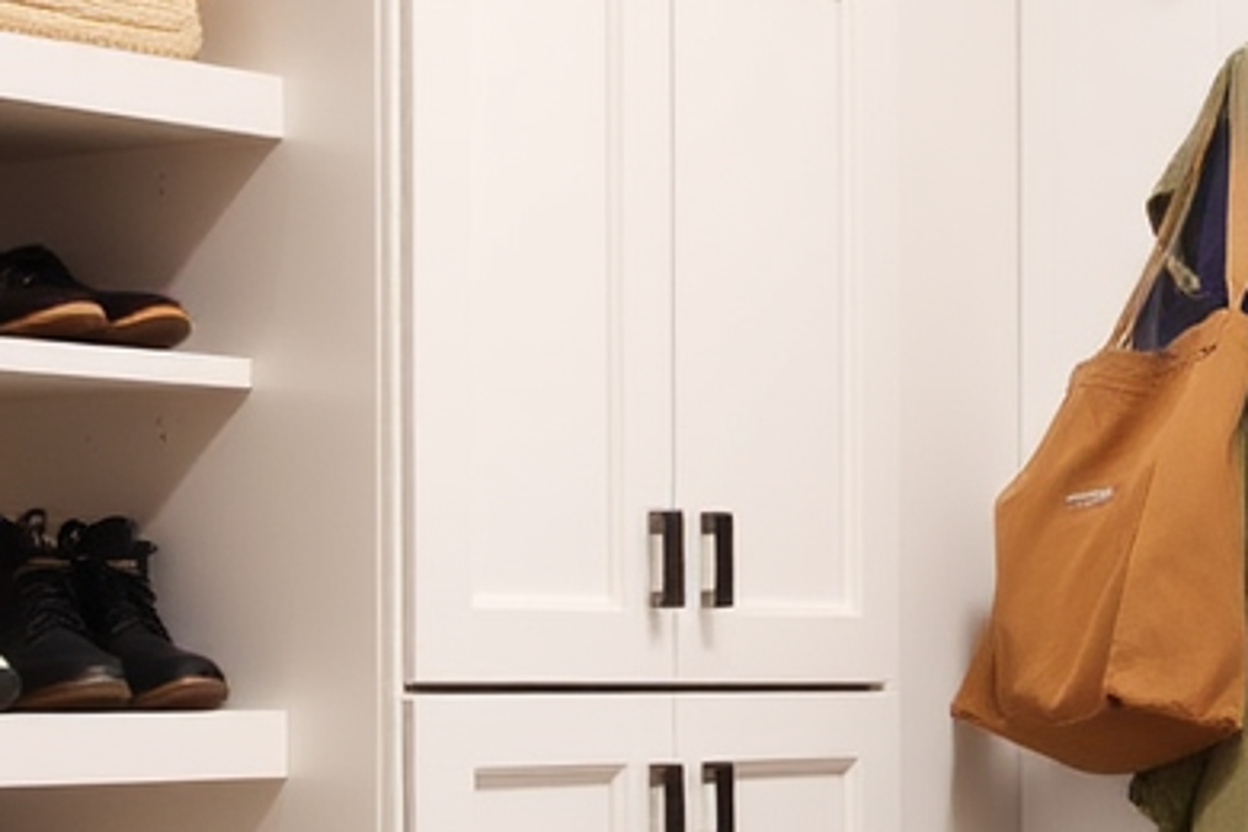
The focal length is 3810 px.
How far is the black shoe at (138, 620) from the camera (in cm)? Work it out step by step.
Edges: (88, 520), (189, 710)
Actual size parallel to the image plane ~ 16.0 cm
Size in pixels = sqrt((189 - 88)**2 + (710 - 520)**2) = 215 px
Distance = focal length * actual size / size in pixels = 3810 * 16.0 / 215 = 283.5 cm
